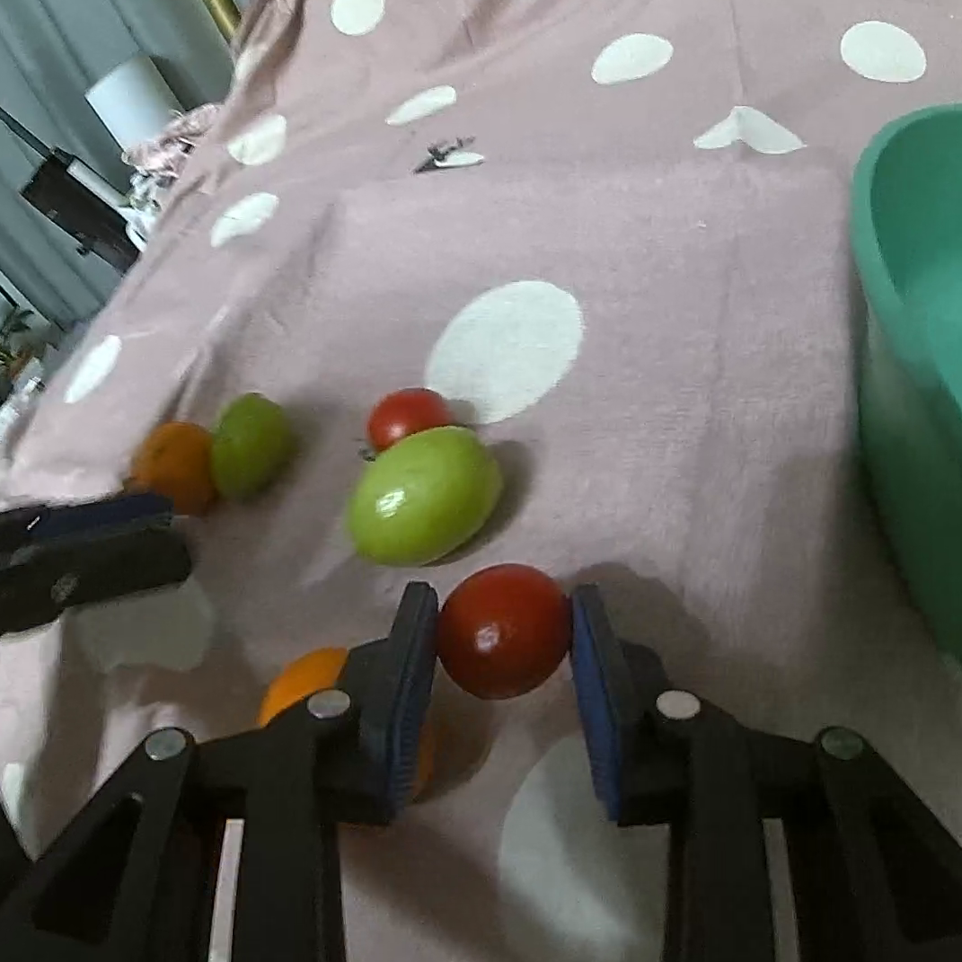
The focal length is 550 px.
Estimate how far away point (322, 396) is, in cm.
24.5
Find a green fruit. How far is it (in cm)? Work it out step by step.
Position in the image: (425, 496)
Edge pixels: (352, 541), (494, 457)
Size in the image = √((494 − 352)² + (541 − 457)²) = 165 px
True size ≈ 5.1 cm
Depth = focal length × true size ÷ size in the image = 550 × 5.1 ÷ 165 = 17.0 cm
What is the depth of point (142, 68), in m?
0.739
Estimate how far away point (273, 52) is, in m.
0.461
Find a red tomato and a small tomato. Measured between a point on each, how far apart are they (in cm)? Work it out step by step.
Red tomato: pixel (503, 632), depth ≈ 10.9 cm
Small tomato: pixel (409, 417), depth ≈ 18.6 cm
Difference across the image ≈ 6.0 cm
Depth difference = 18.6 − 10.9 = 7.7 cm
Distance = √(difference across the image² + depth difference²) = √(6.0² + 7.7²) = 9.8 cm
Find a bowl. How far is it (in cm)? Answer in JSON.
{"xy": [955, 307], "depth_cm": 14.7}
